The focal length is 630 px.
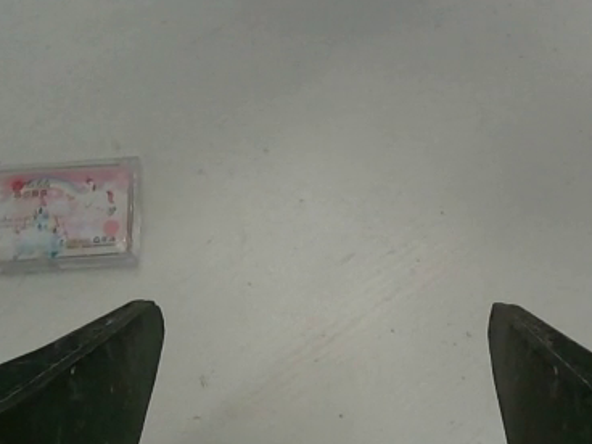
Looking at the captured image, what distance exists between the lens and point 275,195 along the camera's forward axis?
37.4 centimetres

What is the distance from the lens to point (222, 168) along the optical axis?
0.381m

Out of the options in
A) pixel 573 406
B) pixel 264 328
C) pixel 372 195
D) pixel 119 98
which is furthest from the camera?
pixel 119 98

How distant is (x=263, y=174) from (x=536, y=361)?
0.281 metres

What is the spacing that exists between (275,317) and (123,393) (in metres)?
0.221

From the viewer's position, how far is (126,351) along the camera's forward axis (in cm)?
13.0

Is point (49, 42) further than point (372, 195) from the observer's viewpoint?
Yes

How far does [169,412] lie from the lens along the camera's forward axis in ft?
1.087

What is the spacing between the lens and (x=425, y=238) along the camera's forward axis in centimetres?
36.0

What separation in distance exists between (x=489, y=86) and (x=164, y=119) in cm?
20.4

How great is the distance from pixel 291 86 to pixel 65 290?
0.180 meters

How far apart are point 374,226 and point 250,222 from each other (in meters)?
0.071

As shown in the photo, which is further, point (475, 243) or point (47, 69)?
point (47, 69)

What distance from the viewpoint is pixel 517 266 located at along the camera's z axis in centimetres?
35.1

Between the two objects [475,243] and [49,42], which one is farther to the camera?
[49,42]

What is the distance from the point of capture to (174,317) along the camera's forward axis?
35.0 centimetres

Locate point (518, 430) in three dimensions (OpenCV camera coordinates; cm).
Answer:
(4.4, 4.1, 12.1)

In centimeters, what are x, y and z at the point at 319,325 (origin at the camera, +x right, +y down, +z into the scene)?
(1.3, 5.7, 34.4)

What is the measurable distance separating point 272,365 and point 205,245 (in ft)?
0.260

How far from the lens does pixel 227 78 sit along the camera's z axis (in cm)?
40.4

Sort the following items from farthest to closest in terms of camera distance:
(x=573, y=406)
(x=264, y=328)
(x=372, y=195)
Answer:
(x=372, y=195) → (x=264, y=328) → (x=573, y=406)

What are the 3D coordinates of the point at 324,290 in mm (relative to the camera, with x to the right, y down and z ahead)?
(16, 38, 351)

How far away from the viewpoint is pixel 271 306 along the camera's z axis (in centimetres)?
35.0
